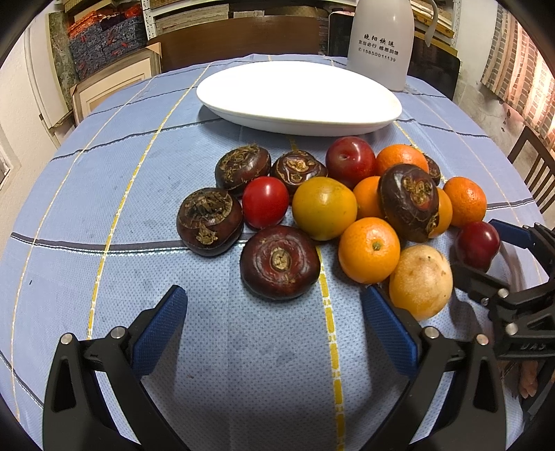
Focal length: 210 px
If the camera image were flipped horizontally, on which side of the red tomato seen at [264, 196] would the pale yellow fruit seen at [420, 282] appear, left or right?
[a] right
[b] left
b
Which way should a wrist camera swing, right or left, to re-center its view from the red tomato seen at [264, 196] to the pale yellow fruit seen at [420, 282]?
[a] left
[b] right
b
If the image were displayed upside down on a monitor, which of the pale yellow fruit seen at [420, 282] or the red tomato seen at [264, 196] would a viewer see further up the screen?
[a] the red tomato
[b] the pale yellow fruit
b
